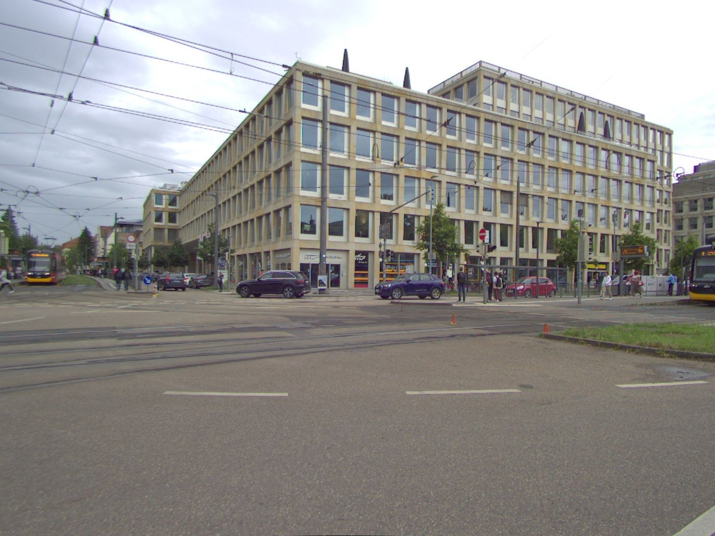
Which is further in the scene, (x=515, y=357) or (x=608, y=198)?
(x=608, y=198)

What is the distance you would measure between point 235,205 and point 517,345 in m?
50.4

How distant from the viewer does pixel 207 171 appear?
71411mm

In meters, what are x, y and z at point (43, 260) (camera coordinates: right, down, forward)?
(-31.43, -0.72, 43.19)

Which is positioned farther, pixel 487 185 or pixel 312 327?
pixel 487 185

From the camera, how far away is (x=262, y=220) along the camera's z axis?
45.3m

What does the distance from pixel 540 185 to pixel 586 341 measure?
4996 cm

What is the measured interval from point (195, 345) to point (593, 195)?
63.1 metres

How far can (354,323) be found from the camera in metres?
12.3

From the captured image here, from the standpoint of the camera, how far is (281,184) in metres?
40.6

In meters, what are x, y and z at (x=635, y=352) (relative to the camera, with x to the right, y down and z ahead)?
(5.21, 1.53, 8.40)

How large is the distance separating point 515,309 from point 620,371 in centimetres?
1155

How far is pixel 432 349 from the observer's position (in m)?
8.33

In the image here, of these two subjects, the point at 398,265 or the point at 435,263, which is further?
the point at 398,265

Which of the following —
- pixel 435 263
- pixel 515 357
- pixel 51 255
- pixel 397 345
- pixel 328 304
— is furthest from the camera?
pixel 51 255

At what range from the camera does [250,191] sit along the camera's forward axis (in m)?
50.2

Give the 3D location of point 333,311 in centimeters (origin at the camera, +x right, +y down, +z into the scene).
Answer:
(-89, 152, 1598)

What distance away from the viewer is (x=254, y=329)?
1081 centimetres

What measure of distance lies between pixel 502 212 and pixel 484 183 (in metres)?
4.38

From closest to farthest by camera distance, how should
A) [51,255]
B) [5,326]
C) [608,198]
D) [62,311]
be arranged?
[5,326] → [62,311] → [51,255] → [608,198]

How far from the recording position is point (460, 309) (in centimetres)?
1775

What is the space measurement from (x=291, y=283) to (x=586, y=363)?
20.2m

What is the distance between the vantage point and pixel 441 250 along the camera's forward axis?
1509 inches
